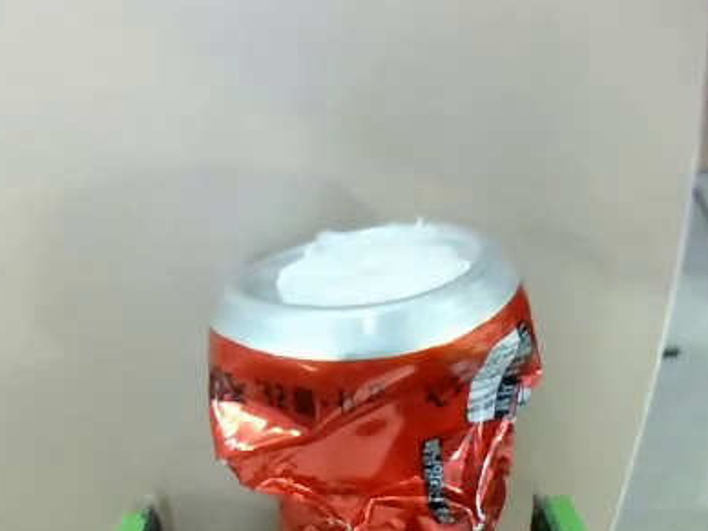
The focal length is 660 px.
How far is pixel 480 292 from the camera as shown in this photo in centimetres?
9.8

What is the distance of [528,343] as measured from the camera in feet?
0.350

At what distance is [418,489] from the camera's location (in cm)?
10.6

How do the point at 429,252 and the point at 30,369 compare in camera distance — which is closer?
the point at 429,252

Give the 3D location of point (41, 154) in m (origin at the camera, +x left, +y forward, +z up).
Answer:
(0.065, 0.127, 0.025)

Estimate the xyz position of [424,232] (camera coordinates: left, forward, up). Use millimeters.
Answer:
(-12, 109, 6)

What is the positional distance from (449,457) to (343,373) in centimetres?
2.8

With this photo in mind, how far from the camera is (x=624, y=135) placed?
14.6cm

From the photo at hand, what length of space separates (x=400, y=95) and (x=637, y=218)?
64mm

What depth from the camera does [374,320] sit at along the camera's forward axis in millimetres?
92

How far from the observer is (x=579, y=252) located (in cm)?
14.9

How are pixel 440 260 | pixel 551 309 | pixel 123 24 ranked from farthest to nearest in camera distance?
1. pixel 551 309
2. pixel 123 24
3. pixel 440 260

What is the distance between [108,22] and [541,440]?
0.138 meters

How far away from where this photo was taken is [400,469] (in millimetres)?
104

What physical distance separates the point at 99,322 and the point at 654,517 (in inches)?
54.58

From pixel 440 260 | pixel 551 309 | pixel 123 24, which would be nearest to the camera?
pixel 440 260

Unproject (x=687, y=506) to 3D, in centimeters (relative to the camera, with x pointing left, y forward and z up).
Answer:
(-72.7, 123.8, -50.2)

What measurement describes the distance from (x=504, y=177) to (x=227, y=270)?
63mm

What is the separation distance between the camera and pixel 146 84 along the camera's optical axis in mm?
129

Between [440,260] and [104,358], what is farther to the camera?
[104,358]

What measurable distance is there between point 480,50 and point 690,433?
1313 millimetres

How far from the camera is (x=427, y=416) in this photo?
0.329 ft
